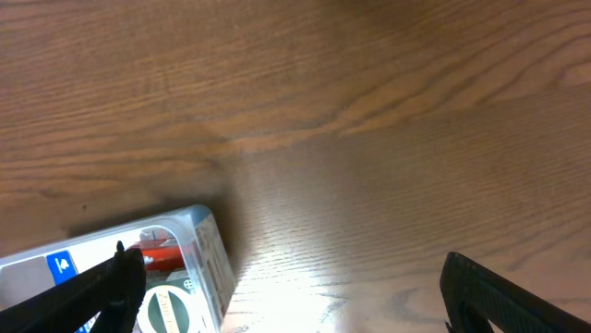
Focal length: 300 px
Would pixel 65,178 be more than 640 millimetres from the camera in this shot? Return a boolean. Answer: false
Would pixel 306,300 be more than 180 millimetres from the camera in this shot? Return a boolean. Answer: true
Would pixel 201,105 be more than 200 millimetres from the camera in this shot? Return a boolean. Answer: true
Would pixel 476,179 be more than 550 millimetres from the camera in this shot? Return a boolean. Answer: false
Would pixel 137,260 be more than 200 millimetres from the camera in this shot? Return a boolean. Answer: false
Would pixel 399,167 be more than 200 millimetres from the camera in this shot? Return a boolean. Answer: true
